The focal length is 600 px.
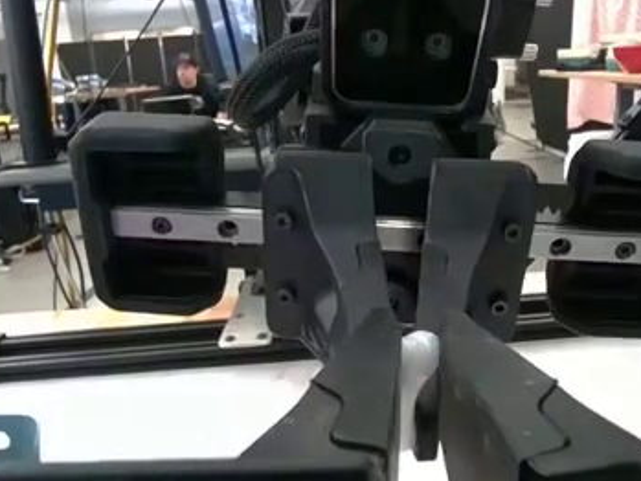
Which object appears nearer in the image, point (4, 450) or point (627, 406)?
point (4, 450)

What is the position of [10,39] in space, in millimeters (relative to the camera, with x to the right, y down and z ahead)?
(-464, -302, 920)

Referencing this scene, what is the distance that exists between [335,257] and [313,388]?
0.07 meters

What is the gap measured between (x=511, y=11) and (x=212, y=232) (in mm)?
109

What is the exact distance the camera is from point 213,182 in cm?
18.3

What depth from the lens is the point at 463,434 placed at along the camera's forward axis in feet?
0.25

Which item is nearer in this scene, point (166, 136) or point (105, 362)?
point (166, 136)

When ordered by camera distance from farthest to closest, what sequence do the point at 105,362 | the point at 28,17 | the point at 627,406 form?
1. the point at 28,17
2. the point at 105,362
3. the point at 627,406

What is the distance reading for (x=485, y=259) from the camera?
15.9 cm

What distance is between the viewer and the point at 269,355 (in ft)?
1.85

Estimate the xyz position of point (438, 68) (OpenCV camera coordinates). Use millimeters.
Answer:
(35, -51, 174)

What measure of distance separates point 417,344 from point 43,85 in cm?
100.3

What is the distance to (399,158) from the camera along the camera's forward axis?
0.18 meters

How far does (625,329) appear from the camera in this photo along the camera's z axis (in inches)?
7.25

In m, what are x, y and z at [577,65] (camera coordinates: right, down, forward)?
(1.357, -0.924, 3.023)

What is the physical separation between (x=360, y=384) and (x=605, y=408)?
0.43 metres

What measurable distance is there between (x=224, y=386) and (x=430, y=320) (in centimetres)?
42.0

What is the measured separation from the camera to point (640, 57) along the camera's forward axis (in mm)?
2336

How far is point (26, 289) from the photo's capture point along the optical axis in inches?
134.11

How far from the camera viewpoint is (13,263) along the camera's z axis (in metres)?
3.87

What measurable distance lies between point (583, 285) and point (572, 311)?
0.034ft

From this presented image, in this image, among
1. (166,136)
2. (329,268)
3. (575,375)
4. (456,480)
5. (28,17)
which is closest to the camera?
(456,480)

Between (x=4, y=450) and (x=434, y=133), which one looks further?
(x=4, y=450)
